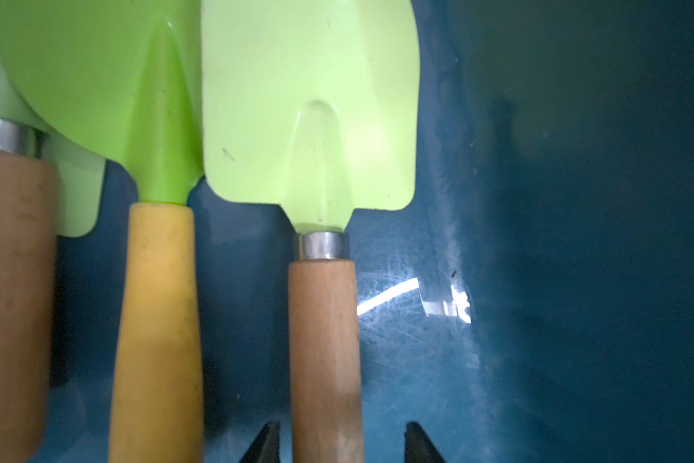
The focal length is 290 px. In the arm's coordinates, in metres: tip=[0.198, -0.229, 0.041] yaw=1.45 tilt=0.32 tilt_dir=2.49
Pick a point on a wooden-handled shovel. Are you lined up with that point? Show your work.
Wooden-handled shovel: at (324, 348)
Where the gripper would land: (347, 412)
Error right in the picture ≈ -0.008 m
Error up in the picture ≈ 0.022 m
Picture right, in the arm's axes = (cos(yaw), sin(yaw)) = (cos(1.45), sin(1.45)) = (0.121, 0.993)
Picture up, in the arm's axes = (-sin(yaw), cos(yaw)) = (-0.993, 0.121)
Move = error right · picture right + error up · picture up = -0.008 · (0.121, 0.993) + 0.022 · (-0.993, 0.121) = (-0.023, -0.005) m
New position = tip + move = (0.198, -0.229) + (-0.023, -0.005) = (0.175, -0.234) m
Distance to move = √((-0.023)² + (-0.005)²) = 0.024 m
Lined up (within 0.02 m)? 0.024 ≥ 0.02, so no
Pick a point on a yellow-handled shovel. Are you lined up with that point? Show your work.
Yellow-handled shovel: at (153, 356)
Where the gripper would land: (347, 412)
Error right in the picture ≈ -0.055 m
Error up in the picture ≈ 0.026 m
Picture right, in the arm's axes = (cos(yaw), sin(yaw)) = (cos(1.45), sin(1.45)) = (0.121, 0.993)
Picture up, in the arm's axes = (-sin(yaw), cos(yaw)) = (-0.993, 0.121)
Move = error right · picture right + error up · picture up = -0.055 · (0.121, 0.993) + 0.026 · (-0.993, 0.121) = (-0.032, -0.051) m
New position = tip + move = (0.198, -0.229) + (-0.032, -0.051) = (0.166, -0.280) m
Distance to move = √((-0.032)² + (-0.051)²) = 0.060 m
Lined up (within 0.02 m)? 0.060 ≥ 0.02, so no
